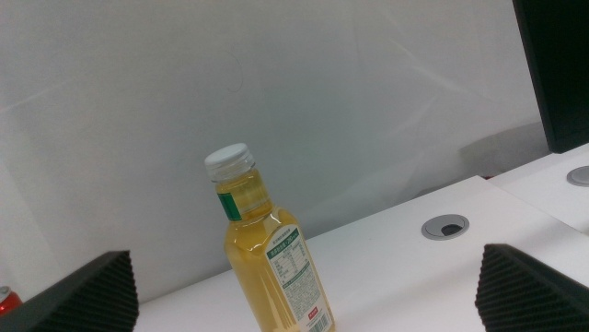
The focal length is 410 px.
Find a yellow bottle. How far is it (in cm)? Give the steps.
Position in the image: (271, 263)
Endpoints: (229, 260), (300, 230)
Size in pixels = √((300 - 229)² + (260 - 230)²) = 77 px
Real size ≈ 6.7 cm
Depth = focal length · real size / size in pixels = 410 · 6.7 / 77 = 35.7 cm
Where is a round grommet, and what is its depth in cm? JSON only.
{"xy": [449, 227], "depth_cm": 50.3}
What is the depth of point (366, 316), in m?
0.408
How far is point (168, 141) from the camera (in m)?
0.551
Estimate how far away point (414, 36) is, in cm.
58.8
